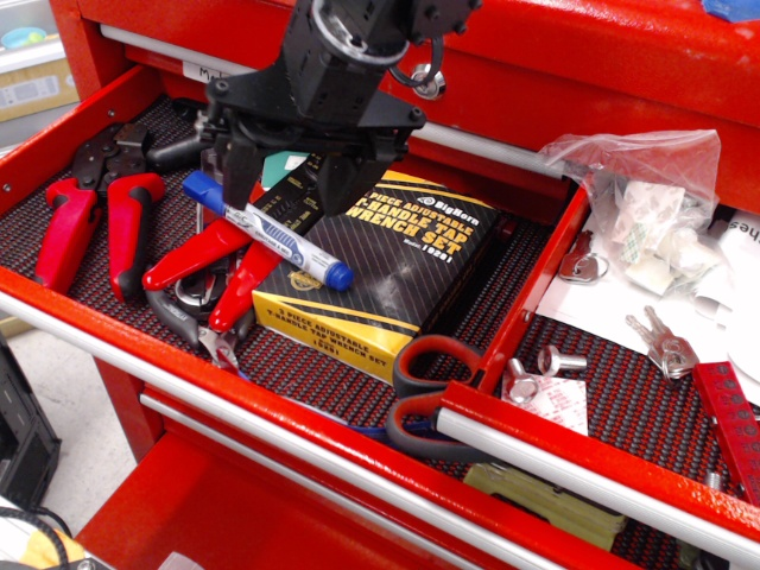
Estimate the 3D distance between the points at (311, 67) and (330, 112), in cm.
2.3
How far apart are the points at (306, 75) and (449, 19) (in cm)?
6.1
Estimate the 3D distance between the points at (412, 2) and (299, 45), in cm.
6.7
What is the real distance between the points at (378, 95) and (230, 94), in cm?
7.1
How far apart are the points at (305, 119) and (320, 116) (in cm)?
0.6
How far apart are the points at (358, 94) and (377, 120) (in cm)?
2.5
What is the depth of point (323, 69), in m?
0.283
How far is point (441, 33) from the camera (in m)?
0.280
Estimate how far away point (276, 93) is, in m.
0.307
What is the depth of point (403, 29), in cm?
26.8
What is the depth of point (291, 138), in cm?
32.5
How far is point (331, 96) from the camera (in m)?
0.297
